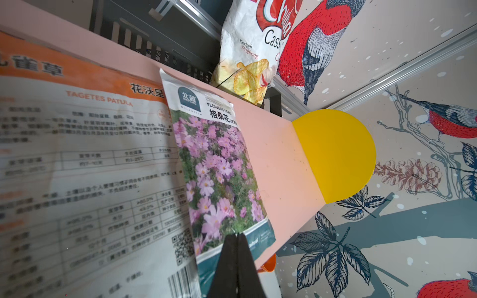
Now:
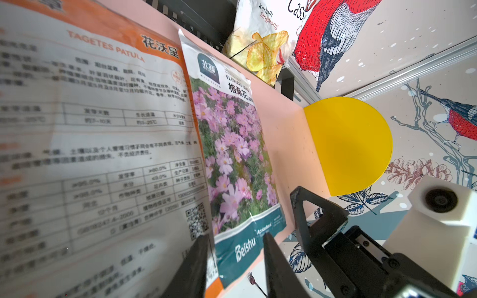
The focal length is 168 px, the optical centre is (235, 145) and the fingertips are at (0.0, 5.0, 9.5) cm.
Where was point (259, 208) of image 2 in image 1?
[244, 225]
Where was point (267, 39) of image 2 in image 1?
[250, 67]
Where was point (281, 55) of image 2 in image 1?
[264, 78]
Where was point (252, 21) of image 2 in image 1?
[235, 53]
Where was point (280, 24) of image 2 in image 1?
[260, 54]
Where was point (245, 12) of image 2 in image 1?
[228, 46]
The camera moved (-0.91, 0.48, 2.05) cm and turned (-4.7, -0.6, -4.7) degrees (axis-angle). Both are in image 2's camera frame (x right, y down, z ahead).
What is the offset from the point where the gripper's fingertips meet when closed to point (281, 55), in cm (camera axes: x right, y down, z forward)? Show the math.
Same point in image 1: (264, 78)
Lens distortion: small
Corrected for the turn = (264, 78) rotated by (4.7, 0.6, 4.7) degrees = (273, 64)
Parallax in y = 64 - 55 = 9 px, too small to triangulate
Depth by eye: about 26.6 cm
Right of the camera: about 7.3 cm
Down from the camera: about -13.4 cm
From the fingertips = (right, down, depth) - fingertips = (7.3, -13.4, 26.6) - (0.0, 5.0, 9.5) = (7.3, -18.4, 17.1) cm
Would the fingertips close on that exact spot? no
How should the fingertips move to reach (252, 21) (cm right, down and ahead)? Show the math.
Same point in image 1: (235, 53)
Lens distortion: small, but non-square pixels can throw off triangulation
Depth by eye: about 23.8 cm
Right of the camera: about 2.5 cm
Down from the camera: about -16.5 cm
From the fingertips = (right, down, depth) - fingertips = (2.5, -16.5, 23.8) - (0.0, 5.0, 9.5) = (2.5, -21.5, 14.3) cm
Would the fingertips close on that exact spot? no
